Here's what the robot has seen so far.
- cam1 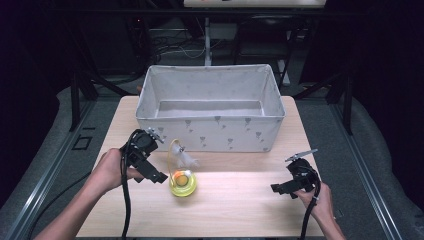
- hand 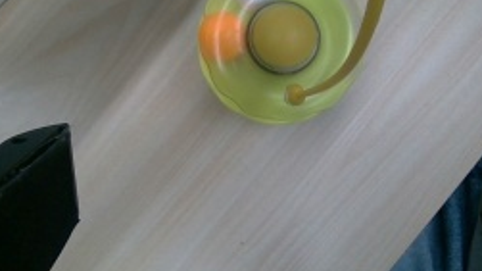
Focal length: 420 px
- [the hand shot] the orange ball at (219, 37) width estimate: 0.9 inches
